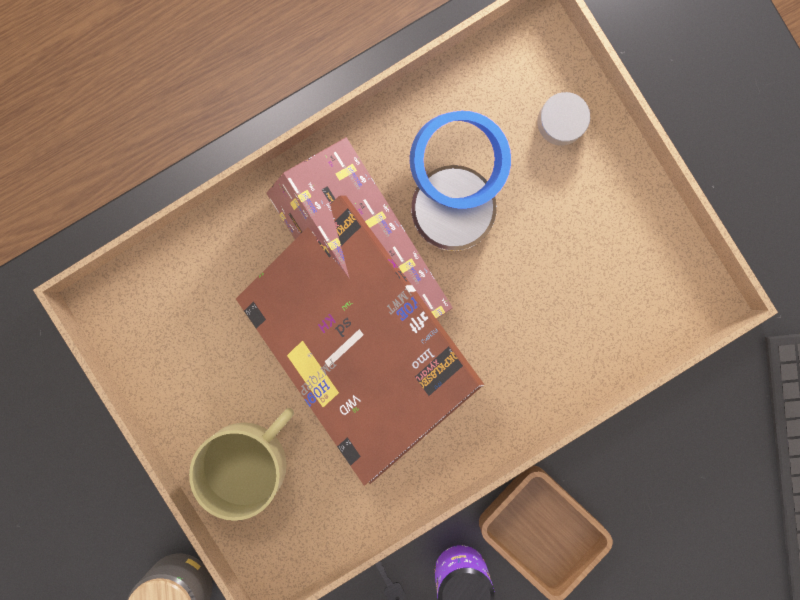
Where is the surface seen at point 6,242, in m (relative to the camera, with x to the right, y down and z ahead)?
(-0.602, -0.088, 2.287)

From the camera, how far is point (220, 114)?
2.286 meters

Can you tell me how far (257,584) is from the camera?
1518mm

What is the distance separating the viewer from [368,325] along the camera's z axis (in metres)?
1.413

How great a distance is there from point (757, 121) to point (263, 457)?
23.91 inches

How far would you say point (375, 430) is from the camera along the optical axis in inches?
55.59

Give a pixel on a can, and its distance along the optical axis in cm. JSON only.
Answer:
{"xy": [462, 575], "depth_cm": 138.7}

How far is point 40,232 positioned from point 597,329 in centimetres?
108.3

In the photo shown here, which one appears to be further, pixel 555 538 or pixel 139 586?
pixel 555 538

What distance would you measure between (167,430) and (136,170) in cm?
85.3

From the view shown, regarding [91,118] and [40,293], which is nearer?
[40,293]

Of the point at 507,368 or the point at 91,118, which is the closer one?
the point at 507,368

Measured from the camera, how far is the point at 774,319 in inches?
59.88

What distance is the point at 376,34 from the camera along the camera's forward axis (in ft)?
7.501

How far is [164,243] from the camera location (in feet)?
4.980

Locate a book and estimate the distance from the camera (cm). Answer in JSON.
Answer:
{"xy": [359, 344], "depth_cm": 141.8}

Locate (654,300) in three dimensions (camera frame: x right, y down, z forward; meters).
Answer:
(0.259, 0.001, 1.518)

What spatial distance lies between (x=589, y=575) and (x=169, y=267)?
53.0cm

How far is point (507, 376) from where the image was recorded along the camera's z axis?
4.980 ft
